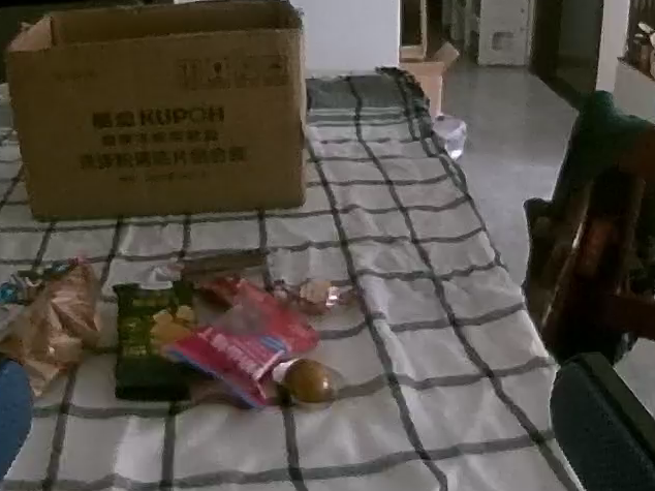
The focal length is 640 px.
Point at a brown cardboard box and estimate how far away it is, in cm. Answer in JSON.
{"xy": [147, 110], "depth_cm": 47.4}
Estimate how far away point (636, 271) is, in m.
0.566
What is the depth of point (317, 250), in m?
0.462
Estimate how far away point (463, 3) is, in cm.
383.9
